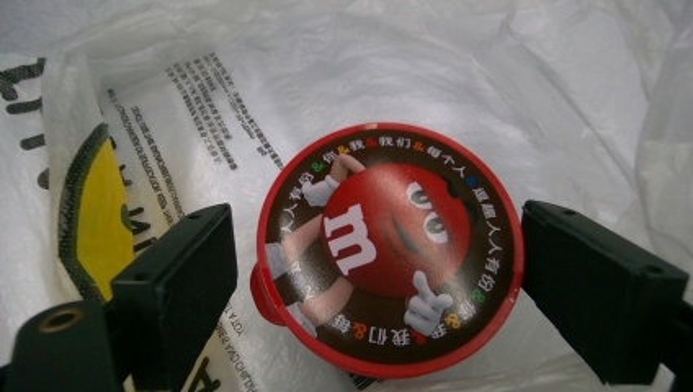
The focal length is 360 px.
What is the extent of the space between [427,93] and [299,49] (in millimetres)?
79

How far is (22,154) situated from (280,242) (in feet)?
0.447

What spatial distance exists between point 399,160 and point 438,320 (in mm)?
40

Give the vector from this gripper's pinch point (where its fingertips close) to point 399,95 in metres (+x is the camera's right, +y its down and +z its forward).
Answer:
(0.021, -0.063, 0.086)

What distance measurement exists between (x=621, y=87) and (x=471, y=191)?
18.3 cm

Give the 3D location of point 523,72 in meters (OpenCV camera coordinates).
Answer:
(0.104, -0.073, 0.208)

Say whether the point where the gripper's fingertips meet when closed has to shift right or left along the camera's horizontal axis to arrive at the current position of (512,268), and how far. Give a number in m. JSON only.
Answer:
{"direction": "right", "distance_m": 0.030}

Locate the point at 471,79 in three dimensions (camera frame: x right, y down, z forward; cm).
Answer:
(7.3, -6.8, 20.5)

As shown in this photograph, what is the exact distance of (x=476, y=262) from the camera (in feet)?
0.271

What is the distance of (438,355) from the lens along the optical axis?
0.247 ft

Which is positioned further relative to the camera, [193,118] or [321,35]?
[321,35]

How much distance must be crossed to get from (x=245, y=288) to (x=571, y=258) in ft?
0.405

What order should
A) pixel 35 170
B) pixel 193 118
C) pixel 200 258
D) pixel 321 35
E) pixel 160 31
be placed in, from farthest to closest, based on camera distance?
pixel 321 35, pixel 193 118, pixel 160 31, pixel 35 170, pixel 200 258

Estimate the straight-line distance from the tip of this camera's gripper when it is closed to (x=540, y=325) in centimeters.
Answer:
9.5

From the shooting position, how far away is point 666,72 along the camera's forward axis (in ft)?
0.685

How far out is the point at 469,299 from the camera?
79 mm

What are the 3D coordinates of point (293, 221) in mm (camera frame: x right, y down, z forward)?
(-13, 6, 87)

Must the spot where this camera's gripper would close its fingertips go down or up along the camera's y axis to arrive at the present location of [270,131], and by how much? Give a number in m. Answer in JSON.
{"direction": "up", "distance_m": 0.041}

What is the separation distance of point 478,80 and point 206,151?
6.13 inches

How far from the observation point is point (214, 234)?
8.2 cm

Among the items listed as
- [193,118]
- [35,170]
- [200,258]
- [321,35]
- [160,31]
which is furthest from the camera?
[321,35]

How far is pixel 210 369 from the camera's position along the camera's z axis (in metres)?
0.139

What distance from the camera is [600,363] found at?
0.222ft

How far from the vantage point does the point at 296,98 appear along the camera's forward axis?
0.197 metres

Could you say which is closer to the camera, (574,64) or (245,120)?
(245,120)

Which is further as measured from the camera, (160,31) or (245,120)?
(245,120)

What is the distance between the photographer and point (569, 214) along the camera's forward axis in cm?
8.2
